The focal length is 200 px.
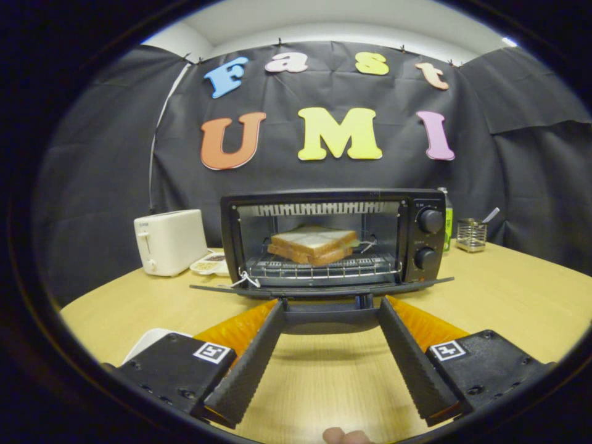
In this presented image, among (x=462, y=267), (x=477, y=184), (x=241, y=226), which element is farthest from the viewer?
(x=477, y=184)

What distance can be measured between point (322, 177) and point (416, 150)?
17.59 inches

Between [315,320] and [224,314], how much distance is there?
195mm

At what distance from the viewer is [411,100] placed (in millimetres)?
689

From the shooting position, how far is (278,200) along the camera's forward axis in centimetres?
26.3

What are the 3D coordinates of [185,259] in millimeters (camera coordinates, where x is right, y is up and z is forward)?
(-289, -107, 444)

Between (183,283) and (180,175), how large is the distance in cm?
62.8

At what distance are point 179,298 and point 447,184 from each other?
1.036 metres

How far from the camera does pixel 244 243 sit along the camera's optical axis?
28.3 cm

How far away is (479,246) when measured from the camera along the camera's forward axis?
385mm

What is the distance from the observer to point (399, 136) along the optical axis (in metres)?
0.708

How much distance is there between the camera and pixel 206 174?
0.771 meters

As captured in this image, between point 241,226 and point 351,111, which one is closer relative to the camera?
point 241,226

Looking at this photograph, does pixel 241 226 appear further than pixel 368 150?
No

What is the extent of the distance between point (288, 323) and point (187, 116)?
3.629ft

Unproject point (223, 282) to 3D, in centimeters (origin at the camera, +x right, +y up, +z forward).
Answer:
(-15.9, -14.4, 38.4)

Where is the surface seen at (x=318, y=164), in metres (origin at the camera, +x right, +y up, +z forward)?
(0.083, 0.259, 0.752)

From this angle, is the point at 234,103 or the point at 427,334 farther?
the point at 234,103

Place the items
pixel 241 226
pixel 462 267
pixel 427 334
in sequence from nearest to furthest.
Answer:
pixel 427 334 < pixel 241 226 < pixel 462 267

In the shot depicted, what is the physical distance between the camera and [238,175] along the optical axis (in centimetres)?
76.7

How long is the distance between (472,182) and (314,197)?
3.016 ft

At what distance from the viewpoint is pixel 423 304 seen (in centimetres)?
23.2

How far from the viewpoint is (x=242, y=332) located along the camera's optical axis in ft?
0.323
